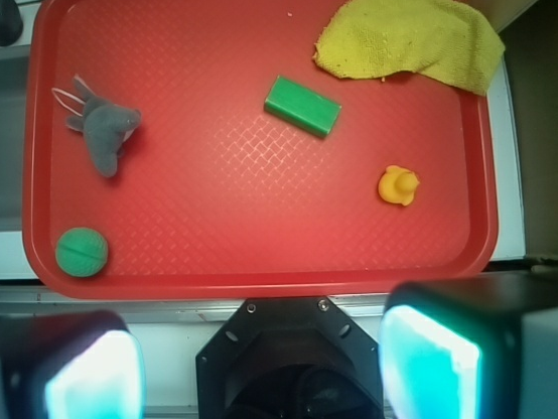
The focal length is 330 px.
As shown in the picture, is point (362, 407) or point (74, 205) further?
point (74, 205)

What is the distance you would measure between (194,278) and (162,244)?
0.041 meters

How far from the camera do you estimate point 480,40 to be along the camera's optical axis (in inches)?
11.19

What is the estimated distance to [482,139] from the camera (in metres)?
0.293

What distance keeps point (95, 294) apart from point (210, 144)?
0.525 feet

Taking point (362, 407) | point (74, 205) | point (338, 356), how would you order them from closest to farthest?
point (362, 407) → point (338, 356) → point (74, 205)

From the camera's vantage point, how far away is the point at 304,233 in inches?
11.49

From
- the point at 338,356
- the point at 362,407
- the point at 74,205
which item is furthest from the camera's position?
the point at 74,205

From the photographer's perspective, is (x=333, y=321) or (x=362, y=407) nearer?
(x=362, y=407)

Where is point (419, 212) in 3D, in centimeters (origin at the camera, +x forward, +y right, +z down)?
(30.1, 12.6, 0.2)

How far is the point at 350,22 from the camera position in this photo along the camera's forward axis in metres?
0.303

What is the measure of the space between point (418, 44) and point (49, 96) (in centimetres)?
33.5

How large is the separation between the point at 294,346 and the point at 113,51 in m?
0.299

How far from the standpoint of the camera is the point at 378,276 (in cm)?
28.6

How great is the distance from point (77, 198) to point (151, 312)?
0.120 meters

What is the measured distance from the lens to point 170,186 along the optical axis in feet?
0.940

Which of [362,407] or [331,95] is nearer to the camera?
[362,407]

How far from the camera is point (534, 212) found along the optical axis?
302mm

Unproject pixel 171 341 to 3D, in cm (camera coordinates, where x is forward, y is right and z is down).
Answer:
(27.7, -9.2, 11.4)

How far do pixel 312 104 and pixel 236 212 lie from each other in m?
0.114

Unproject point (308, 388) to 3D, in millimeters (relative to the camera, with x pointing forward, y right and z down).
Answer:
(203, 19, 111)

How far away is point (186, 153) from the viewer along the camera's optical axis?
0.290 m

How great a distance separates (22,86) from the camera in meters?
0.286
